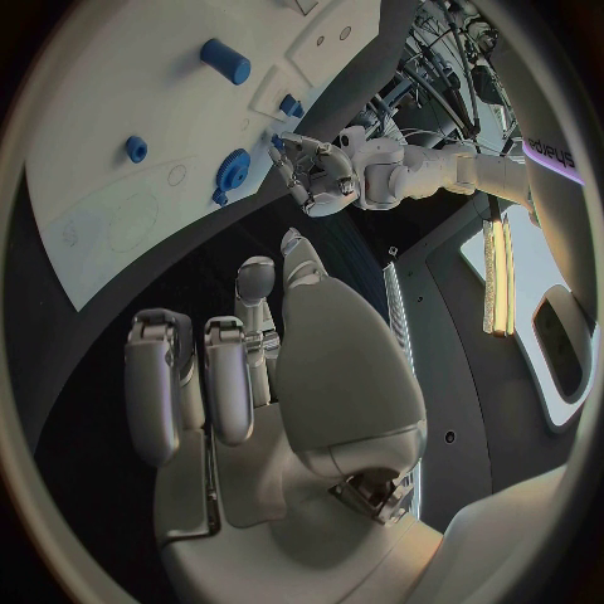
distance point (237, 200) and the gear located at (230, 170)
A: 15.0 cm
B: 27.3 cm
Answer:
A
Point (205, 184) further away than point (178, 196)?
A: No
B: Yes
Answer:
B
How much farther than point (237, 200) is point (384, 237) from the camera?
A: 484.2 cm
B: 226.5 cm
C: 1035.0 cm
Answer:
B
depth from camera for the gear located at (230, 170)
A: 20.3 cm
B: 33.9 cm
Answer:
A
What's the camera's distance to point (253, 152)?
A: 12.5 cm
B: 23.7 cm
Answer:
B
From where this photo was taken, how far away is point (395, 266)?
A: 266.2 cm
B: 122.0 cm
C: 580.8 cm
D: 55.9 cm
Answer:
A
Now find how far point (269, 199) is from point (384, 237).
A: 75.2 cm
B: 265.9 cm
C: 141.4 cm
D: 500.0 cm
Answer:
B
